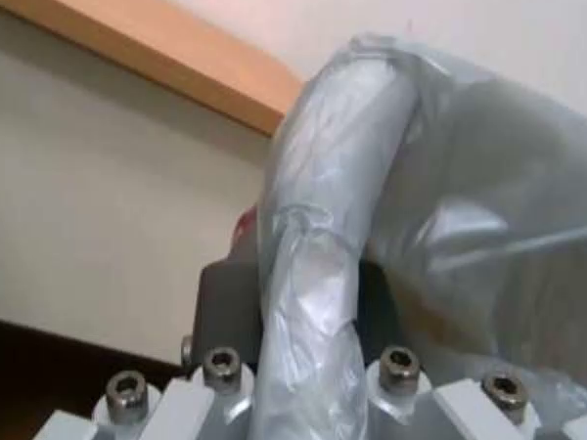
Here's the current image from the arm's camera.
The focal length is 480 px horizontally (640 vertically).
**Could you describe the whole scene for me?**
A crinkled, translucent grey plastic sheet or bag fills the middle and right of the view, with part of it bunched into a thick roll. Metal bolts and pale gripper parts line the bottom edge, with a dark piece behind the roll. In the background are pale surfaces, an orange-brown wooden strip at the upper left and a dark area at the lower left.

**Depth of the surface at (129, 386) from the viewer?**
9.2 centimetres

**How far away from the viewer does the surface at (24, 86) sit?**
23.8 centimetres

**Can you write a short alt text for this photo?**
A translucent grey plastic bag bunched up close to the camera, above the bolted parts of a gripper.

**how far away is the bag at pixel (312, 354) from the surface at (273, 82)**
30.6 centimetres

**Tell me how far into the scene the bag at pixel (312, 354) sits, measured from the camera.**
9.3 centimetres

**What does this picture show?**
It shows a close-up from a gripper's camera of shiny, see-through grey plastic bunched up between the gripper's bolted parts, with a pale background and a strip of wood behind.

